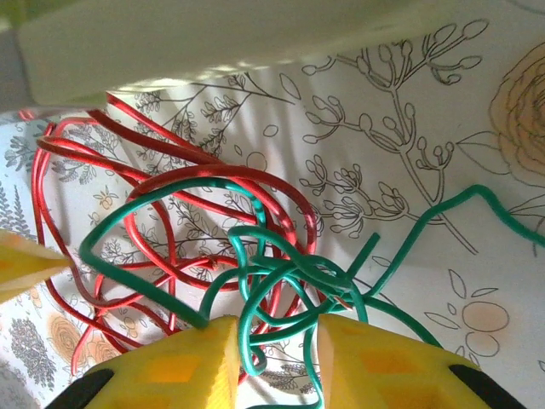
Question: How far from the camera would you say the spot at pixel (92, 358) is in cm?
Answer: 22.0 centimeters

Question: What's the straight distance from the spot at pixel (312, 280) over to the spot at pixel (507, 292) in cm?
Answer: 6.1 centimeters

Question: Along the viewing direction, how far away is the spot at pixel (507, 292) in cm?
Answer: 10.1 centimeters

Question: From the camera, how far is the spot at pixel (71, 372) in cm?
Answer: 23.5 centimeters

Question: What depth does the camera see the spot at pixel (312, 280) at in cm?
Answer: 11.8 centimeters

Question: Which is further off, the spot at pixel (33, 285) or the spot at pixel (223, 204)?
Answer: the spot at pixel (223, 204)

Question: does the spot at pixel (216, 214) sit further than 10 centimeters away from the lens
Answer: yes

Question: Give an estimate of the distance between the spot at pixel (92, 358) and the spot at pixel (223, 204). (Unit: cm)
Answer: 16.3 centimeters

